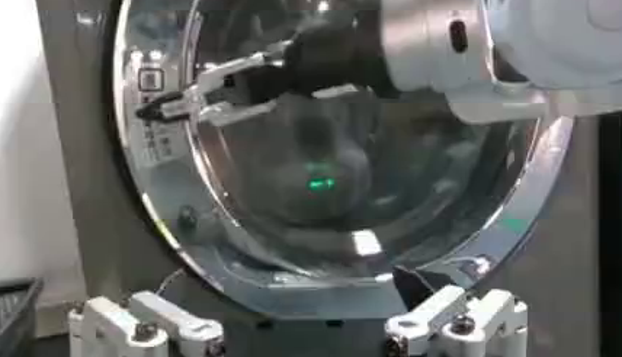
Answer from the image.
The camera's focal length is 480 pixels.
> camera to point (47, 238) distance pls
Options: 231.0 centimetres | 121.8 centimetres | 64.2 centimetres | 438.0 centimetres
121.8 centimetres
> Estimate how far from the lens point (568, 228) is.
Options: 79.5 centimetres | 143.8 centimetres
79.5 centimetres
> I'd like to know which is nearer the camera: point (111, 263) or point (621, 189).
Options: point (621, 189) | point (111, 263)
point (111, 263)
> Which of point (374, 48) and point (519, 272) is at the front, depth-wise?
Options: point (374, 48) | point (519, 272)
point (374, 48)
